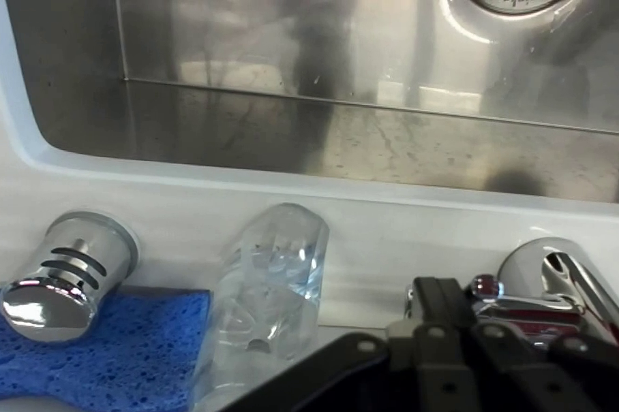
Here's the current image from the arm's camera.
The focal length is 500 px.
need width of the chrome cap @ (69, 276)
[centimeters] About 4.0 centimeters, judging by the image.
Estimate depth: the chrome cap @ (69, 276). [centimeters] The depth is 22.1 centimeters.
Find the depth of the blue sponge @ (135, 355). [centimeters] Roughly 23.9 centimeters from the viewpoint.
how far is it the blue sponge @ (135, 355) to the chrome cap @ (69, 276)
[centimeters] I'd say 4.8 centimeters.
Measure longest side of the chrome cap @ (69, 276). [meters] around 0.069 meters
